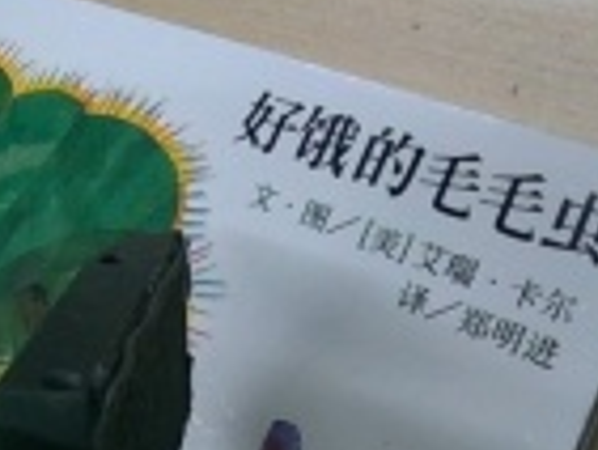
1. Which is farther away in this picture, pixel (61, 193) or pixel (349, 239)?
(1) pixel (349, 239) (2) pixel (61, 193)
(2)
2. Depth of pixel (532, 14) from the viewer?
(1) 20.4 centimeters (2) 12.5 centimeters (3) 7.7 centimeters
(2)
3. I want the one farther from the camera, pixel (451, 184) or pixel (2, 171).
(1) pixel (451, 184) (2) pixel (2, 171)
(2)
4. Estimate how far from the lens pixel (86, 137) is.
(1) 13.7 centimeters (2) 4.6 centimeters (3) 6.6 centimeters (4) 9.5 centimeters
(1)
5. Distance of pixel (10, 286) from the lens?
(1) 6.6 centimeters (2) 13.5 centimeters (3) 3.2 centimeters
(2)
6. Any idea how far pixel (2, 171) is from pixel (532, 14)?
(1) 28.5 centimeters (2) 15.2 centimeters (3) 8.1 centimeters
(3)
